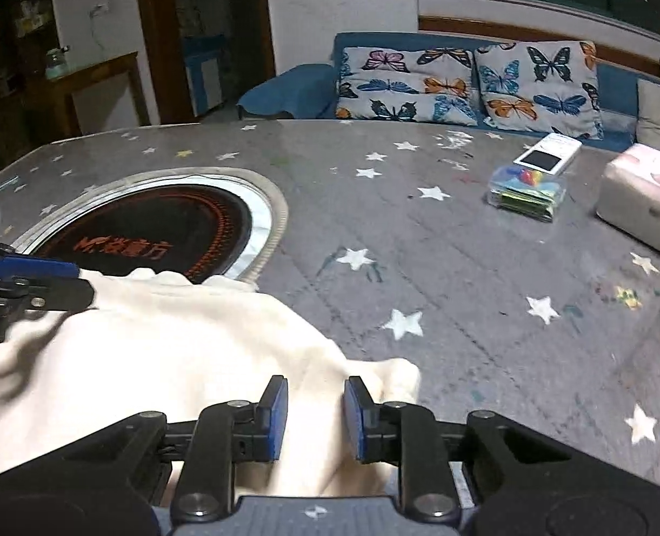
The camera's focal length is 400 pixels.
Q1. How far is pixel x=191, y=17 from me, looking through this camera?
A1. Maybe 3230 mm.

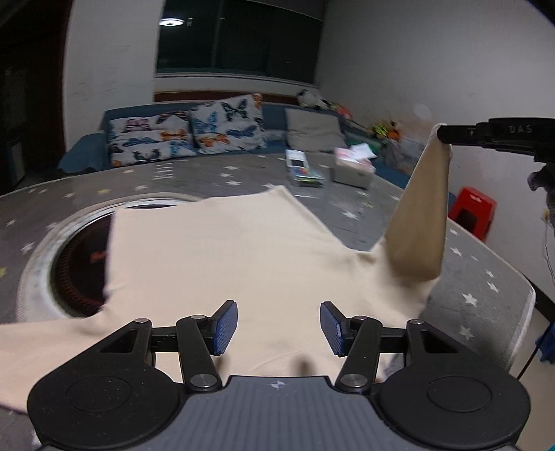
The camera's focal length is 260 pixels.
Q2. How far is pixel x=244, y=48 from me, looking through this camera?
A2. Maybe 2303 mm.

